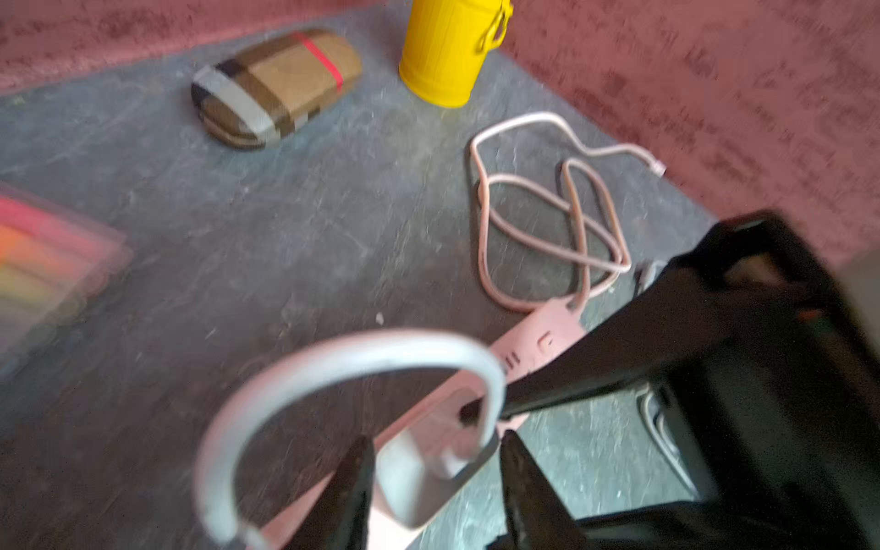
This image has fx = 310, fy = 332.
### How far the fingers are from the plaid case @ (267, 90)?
roughly 26.4cm

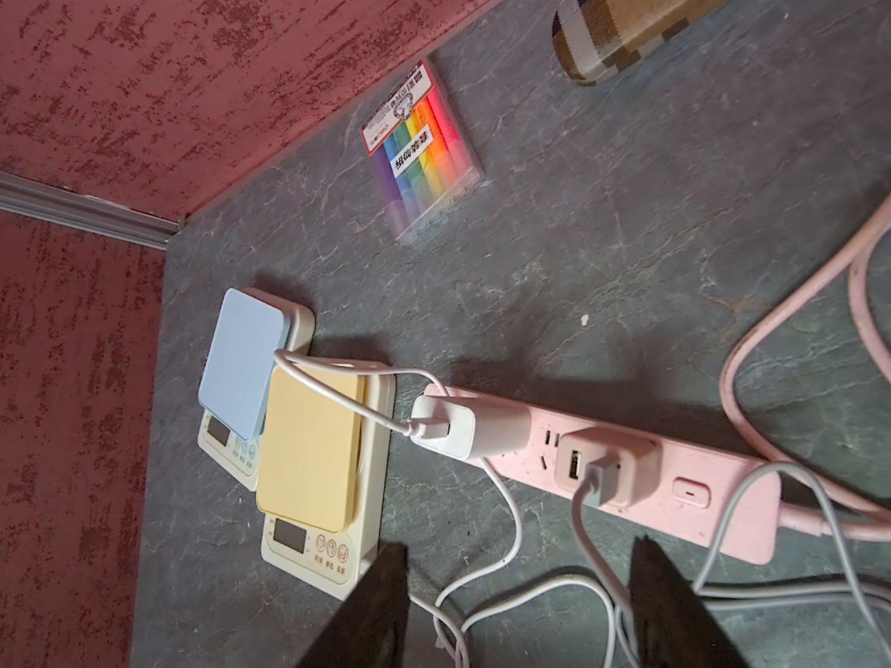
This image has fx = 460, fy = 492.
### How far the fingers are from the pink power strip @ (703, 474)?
roughly 16.7cm

